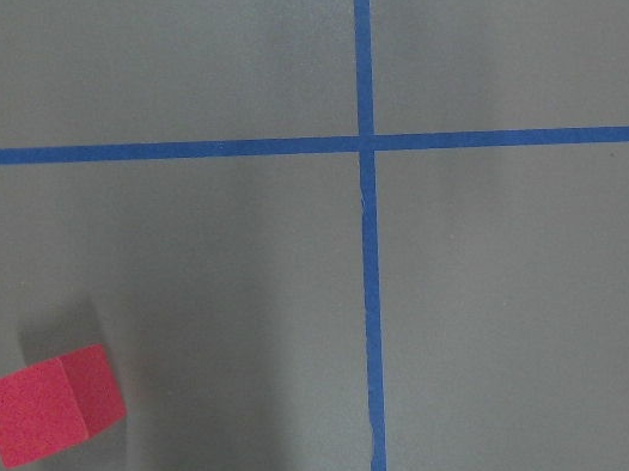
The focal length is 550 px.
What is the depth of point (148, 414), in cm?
35.3
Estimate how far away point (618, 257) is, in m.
0.36
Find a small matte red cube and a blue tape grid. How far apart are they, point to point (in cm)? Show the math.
Small matte red cube: at (60, 401), depth ≈ 29.7 cm
Blue tape grid: at (371, 142), depth ≈ 35.1 cm
Difference across the image ≈ 22.6 cm
Depth difference = 35.1 − 29.7 = 5.4 cm
Total distance = √(difference across the image² + depth difference²) = √(22.6² + 5.4²) = 23.2 cm
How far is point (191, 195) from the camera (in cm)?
34.8
